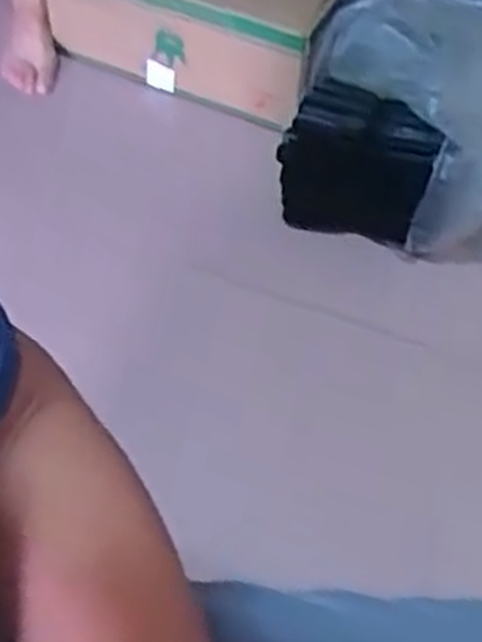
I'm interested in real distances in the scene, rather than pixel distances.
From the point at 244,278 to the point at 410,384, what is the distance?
11.57 inches

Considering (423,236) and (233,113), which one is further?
(233,113)

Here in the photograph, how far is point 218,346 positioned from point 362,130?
1.350ft

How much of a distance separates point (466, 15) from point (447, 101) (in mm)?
111

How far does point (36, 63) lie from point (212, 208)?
1.110ft

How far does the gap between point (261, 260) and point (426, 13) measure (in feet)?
1.331

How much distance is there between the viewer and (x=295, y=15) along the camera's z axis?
129.5 centimetres

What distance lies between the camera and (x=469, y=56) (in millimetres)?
1231

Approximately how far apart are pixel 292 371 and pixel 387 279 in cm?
20.7

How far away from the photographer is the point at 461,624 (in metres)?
0.488

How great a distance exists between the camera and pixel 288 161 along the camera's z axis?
134.3 centimetres

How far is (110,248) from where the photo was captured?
1677mm

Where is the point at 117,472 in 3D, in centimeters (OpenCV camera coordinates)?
(-5.3, 6.5, 42.5)

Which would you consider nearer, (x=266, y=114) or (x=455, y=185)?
(x=455, y=185)

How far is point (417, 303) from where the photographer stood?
1272 mm

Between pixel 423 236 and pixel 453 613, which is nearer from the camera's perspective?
pixel 453 613

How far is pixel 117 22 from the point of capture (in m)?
1.411

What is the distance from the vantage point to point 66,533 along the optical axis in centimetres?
40.1

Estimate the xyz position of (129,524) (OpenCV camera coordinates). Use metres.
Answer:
(-0.046, 0.085, 0.411)

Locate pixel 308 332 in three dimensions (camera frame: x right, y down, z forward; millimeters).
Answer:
(95, 15, 1364)

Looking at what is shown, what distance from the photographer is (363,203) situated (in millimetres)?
1285

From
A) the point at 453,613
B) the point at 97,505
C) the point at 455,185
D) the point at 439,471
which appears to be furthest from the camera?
the point at 439,471

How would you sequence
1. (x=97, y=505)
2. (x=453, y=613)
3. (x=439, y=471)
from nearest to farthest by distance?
(x=97, y=505), (x=453, y=613), (x=439, y=471)
